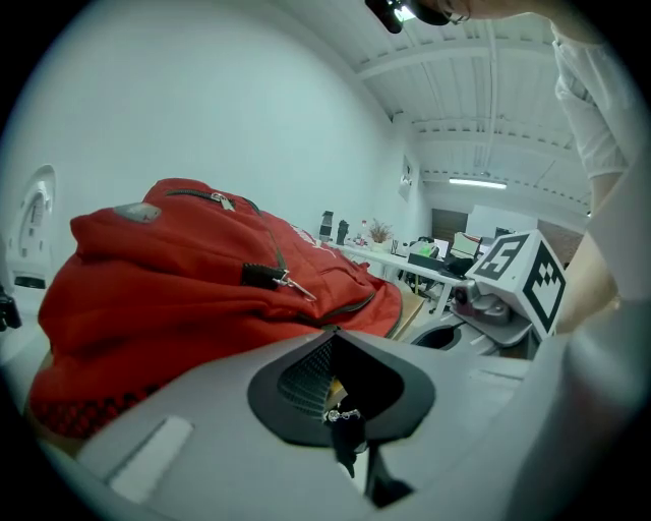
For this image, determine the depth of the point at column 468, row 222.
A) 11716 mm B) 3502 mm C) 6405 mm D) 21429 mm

B) 3502 mm

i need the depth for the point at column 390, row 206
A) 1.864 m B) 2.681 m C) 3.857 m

A) 1.864 m

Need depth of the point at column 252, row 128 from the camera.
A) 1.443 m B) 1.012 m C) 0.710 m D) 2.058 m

C) 0.710 m

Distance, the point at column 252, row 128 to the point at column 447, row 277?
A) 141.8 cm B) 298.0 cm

A) 141.8 cm

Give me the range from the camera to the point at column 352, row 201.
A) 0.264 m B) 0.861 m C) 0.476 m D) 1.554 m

D) 1.554 m

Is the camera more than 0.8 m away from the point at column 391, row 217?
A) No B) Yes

B) Yes

